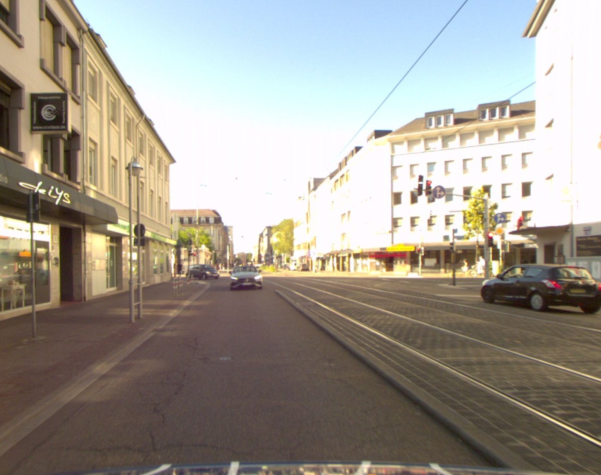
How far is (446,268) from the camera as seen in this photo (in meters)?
47.5

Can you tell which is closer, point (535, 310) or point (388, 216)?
point (535, 310)

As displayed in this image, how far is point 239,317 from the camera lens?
39.1ft

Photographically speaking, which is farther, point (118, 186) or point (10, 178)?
point (118, 186)

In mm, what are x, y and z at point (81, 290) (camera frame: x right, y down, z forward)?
(-8863, 2084, 14196)

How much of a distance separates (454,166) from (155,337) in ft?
149

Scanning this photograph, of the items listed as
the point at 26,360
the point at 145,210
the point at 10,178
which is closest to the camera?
the point at 26,360

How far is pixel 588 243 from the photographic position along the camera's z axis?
21.4 metres

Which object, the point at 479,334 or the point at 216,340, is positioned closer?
the point at 216,340

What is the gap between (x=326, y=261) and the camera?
77.4 meters

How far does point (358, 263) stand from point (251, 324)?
4874 centimetres

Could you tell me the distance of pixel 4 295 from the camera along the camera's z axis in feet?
32.3

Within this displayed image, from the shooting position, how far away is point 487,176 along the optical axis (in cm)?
4713

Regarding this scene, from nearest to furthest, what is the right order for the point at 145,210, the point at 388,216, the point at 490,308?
the point at 490,308 < the point at 145,210 < the point at 388,216

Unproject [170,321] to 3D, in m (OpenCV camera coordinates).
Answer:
(-4.00, 2.55, 11.10)

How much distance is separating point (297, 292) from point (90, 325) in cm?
1288

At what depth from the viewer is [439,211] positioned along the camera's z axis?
48.1 m

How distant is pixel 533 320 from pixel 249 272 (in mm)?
16363

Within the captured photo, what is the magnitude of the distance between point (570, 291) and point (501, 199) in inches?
1454

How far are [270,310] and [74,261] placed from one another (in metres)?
8.14

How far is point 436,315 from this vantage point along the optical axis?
12385mm

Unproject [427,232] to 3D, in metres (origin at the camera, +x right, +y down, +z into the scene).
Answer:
(13.99, -0.43, 48.23)

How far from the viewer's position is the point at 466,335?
29.3 ft
